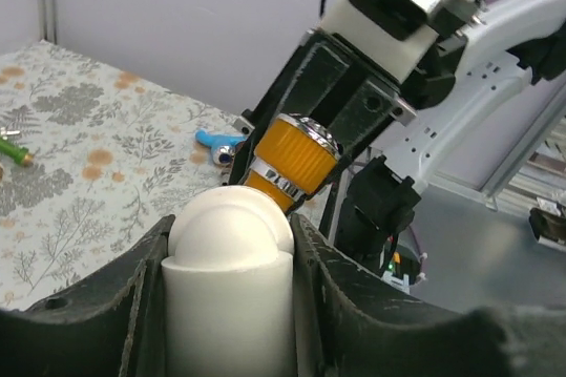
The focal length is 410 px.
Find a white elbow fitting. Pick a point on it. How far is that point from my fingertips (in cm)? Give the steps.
Where the fingertips would meet: at (234, 227), depth ≈ 14.9 cm
White elbow fitting: at (228, 266), depth ≈ 10.2 cm
Ahead = object depth - fingertip depth = 10.2 - 14.9 = -4.7 cm
Right of the fingertips ≈ -0.1 cm
Down from the fingertips ≈ 0.3 cm
Distance = sqrt(ahead^2 + right^2 + down^2) = sqrt((-4.7)^2 + (-0.1)^2 + 0.3^2) = 4.7 cm
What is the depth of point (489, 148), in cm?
79.5
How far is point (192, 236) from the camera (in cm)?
11.0
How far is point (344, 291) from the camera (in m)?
0.08
